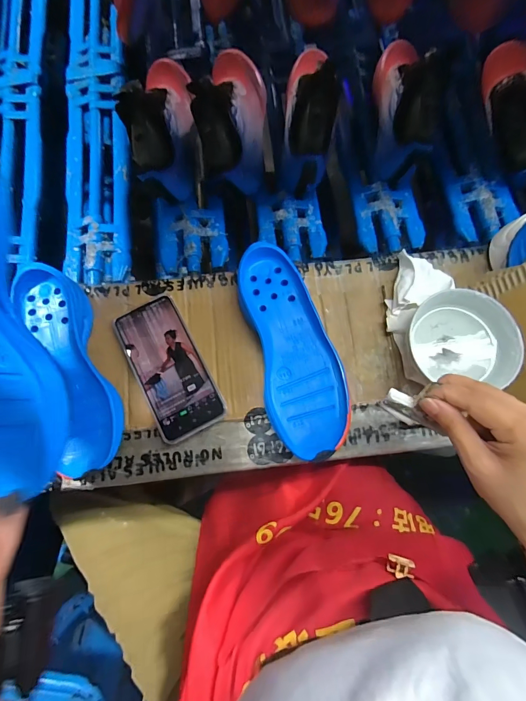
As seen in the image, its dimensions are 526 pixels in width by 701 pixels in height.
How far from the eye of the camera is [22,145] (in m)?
0.552

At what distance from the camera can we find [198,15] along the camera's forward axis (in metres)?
0.591

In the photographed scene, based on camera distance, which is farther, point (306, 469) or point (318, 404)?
point (306, 469)

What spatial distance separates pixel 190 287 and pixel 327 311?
6.76 inches

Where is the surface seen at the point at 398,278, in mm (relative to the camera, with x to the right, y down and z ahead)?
(160, -85, 409)

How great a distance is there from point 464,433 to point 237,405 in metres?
0.225

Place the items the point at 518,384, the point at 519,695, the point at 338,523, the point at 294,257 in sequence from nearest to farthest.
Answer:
the point at 519,695 → the point at 518,384 → the point at 338,523 → the point at 294,257

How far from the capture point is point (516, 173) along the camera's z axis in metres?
0.485

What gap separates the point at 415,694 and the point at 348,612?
15.2 cm

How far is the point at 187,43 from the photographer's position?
58.1 cm

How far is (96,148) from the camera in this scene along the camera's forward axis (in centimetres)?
54.2

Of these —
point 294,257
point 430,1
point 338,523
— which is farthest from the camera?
point 430,1

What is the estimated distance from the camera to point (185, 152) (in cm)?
47.7

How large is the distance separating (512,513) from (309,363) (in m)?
0.215

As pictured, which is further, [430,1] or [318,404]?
[430,1]

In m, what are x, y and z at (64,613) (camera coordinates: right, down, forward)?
(-0.388, 0.515, 0.678)

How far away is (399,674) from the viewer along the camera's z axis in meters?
0.181

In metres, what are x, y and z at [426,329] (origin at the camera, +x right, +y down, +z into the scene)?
(0.181, -0.023, 0.383)

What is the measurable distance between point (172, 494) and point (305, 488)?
1.235 ft

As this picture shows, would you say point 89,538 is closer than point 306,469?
No

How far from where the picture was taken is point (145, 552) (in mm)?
487

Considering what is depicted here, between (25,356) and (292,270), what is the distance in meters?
0.278

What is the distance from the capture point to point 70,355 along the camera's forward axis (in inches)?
15.25
